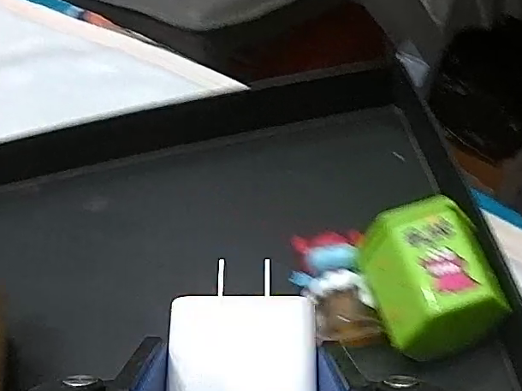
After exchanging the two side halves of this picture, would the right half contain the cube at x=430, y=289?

No

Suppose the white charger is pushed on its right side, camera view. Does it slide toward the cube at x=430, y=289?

No

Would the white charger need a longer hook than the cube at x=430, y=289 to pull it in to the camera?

No

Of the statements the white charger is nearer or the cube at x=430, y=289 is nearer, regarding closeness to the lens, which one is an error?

The cube is nearer

